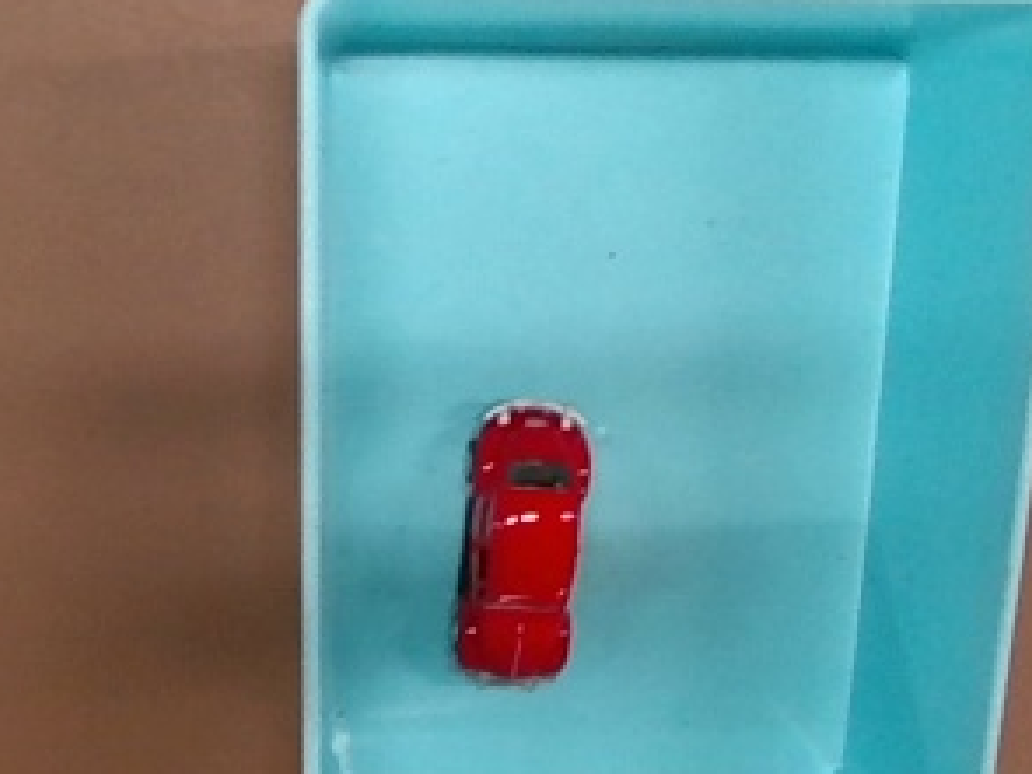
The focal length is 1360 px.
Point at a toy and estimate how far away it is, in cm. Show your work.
Position in the image: (516, 537)
Edges: (510, 679), (538, 407)
Size in pixels = sqrt((538 - 510)^2 + (679 - 407)^2) = 273 px
Physical size: about 10.5 cm
Depth = focal length * physical size / size in pixels = 1360 * 10.5 / 273 = 52.3 cm
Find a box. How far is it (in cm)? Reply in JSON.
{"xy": [970, 439], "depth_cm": 47.1}
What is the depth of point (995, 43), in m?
0.447
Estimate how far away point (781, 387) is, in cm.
53.1
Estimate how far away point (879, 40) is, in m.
0.481
